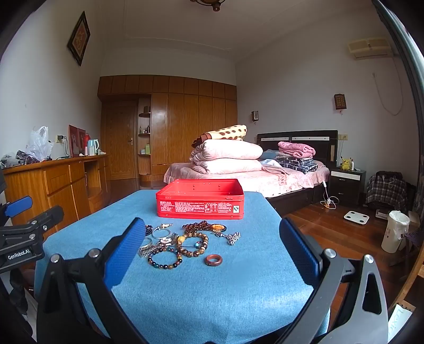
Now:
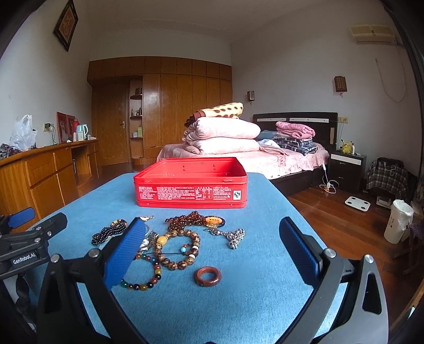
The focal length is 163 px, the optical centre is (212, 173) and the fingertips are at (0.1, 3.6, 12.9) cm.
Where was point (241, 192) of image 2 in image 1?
[239, 207]
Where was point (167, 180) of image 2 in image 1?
[182, 197]
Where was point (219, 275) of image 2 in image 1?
[221, 259]
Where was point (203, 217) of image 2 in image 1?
[210, 225]
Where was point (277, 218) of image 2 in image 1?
[266, 226]
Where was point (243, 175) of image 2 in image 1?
[241, 194]
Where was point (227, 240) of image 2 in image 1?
[227, 240]
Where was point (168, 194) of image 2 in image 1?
[184, 208]
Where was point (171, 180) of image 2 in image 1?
[185, 197]
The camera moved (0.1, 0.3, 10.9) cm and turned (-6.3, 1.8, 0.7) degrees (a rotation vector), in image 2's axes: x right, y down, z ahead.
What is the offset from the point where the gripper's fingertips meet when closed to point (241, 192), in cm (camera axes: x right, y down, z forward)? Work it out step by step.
Same point in image 1: (239, 207)
Lens distortion: small
Corrected for the turn = (239, 207) rotated by (6.3, -1.8, -0.7) degrees = (234, 188)
Parallax in x = 234 - 241 = -7 px, too small to triangulate
Depth by eye ≈ 32.4 cm
Right of the camera = (x - centre x) * depth / focal length = (241 - 212) * 32.4 / 163 = 5.8 cm
Down from the camera = (y - centre y) * depth / focal length = (192 - 173) * 32.4 / 163 = 3.8 cm
From the fingertips = (right, down, depth) - fingertips = (5.8, 3.8, 32.4) - (0.1, 3.6, 12.9) = (5.7, 0.2, 19.5) cm
Between the fingers? no
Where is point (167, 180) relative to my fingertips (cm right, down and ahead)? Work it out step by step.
Same point in image 1: (182, 197)
Lens distortion: too large to triangulate
Depth by eye ≈ 32.2 cm
Right of the camera = (x - centre x) * depth / focal length = (167 - 212) * 32.2 / 163 = -8.9 cm
Down from the camera = (y - centre y) * depth / focal length = (180 - 173) * 32.2 / 163 = 1.4 cm
From the fingertips = (right, down, depth) - fingertips = (-8.9, 1.4, 32.2) - (0.1, 3.6, 12.9) = (-9.0, -2.2, 19.3) cm
Between the fingers? no
